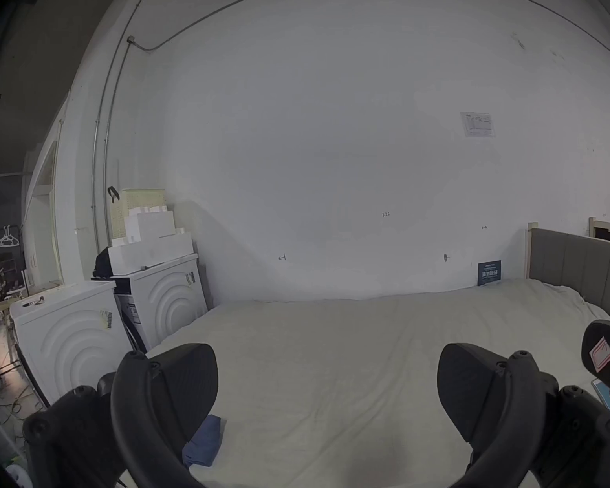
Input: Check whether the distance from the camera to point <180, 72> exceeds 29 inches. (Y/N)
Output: Y.
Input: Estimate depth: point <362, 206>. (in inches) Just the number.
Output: 48.0
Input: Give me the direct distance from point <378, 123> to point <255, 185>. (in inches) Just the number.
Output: 33.1
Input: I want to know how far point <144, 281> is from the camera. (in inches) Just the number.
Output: 38.7
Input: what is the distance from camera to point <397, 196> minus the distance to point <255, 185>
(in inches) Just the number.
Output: -8.6
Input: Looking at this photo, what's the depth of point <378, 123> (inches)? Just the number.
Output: 44.2
